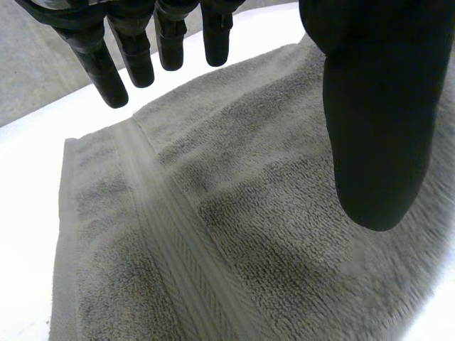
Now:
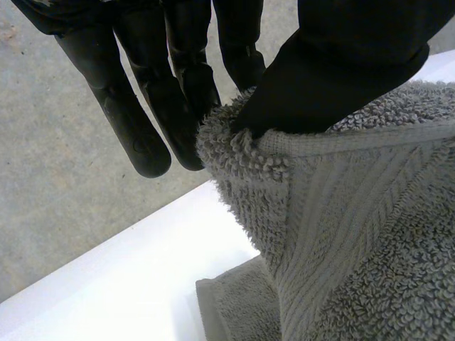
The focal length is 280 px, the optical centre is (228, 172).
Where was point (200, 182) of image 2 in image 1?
[41, 104]
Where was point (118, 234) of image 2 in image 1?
out of view
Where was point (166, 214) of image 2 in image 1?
[3, 132]
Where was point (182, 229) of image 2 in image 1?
[15, 139]
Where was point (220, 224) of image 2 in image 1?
[48, 131]
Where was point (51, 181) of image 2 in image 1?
out of view
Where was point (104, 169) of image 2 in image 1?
out of view
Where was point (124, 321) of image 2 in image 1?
out of view
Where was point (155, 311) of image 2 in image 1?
out of view
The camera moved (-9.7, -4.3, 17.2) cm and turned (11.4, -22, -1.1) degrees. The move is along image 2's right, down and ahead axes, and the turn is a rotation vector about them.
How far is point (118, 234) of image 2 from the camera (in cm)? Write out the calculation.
Same point in image 1: out of view, so can't triangulate
Estimated depth ≈ 58.2 cm
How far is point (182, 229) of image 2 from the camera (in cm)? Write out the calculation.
Same point in image 1: (15, 139)
Lens distortion: small
Corrected for the turn = (15, 139) rotated by (-11.4, 22, 1.1) degrees = (152, 194)
Shift in y = 194 - 229 = -35 px
Pixels from centre = 194 - 172 = 22 px
Depth = (focal length × move down - pixels from centre × move ahead) / shift = (280 × (-4.3) - 22 × 17.2) / (-35) = (-1204 - 378.4) / (-35) = -1582.4 / (-35) = 45.2 cm
